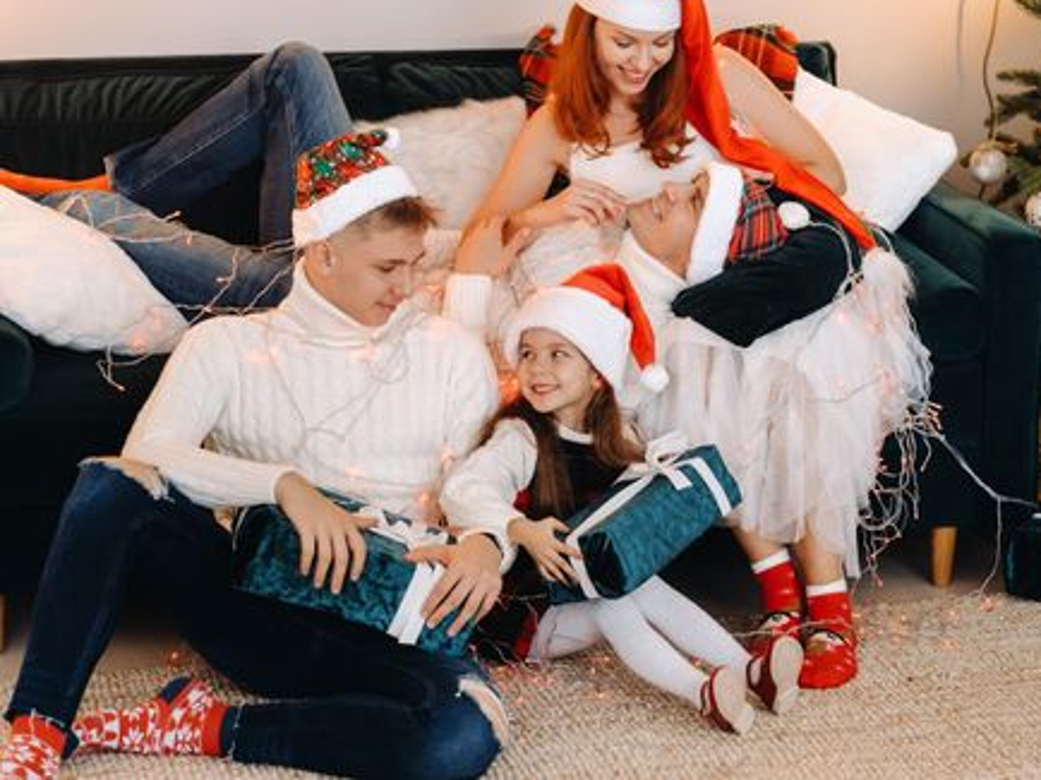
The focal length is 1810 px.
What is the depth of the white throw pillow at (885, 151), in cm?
331.8
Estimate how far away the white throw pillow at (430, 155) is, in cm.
332.4
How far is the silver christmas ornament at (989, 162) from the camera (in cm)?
354.9
